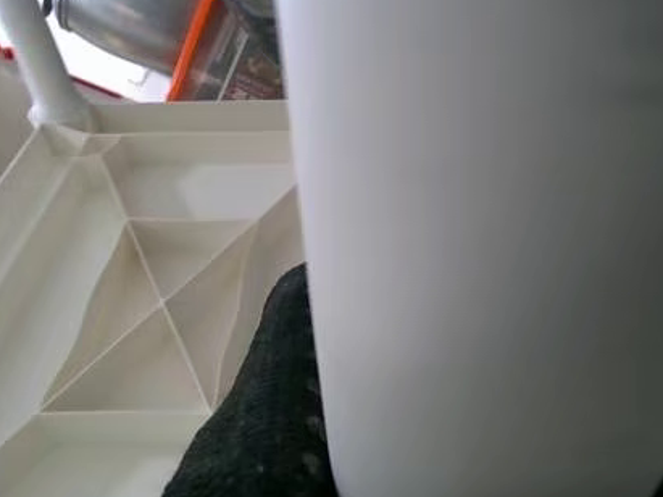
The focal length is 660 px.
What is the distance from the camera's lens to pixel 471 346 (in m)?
0.063

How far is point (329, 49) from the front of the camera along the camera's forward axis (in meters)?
0.066

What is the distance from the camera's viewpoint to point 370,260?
0.062 meters

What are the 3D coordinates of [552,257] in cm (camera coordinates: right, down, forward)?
(2.1, 0.1, 6.0)

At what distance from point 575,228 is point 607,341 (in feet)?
0.041

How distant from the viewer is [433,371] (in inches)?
2.58

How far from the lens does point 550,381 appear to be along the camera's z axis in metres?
0.066

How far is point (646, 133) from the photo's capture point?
6.2cm

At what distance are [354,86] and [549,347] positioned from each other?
0.032m

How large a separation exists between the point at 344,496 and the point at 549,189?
0.035 meters

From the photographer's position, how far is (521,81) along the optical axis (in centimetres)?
5.7

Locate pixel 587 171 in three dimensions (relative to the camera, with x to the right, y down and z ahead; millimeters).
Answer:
(25, -7, 60)

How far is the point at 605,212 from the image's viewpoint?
59mm

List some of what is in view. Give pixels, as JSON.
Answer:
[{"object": "ribbed underside", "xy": [84, 284]}]
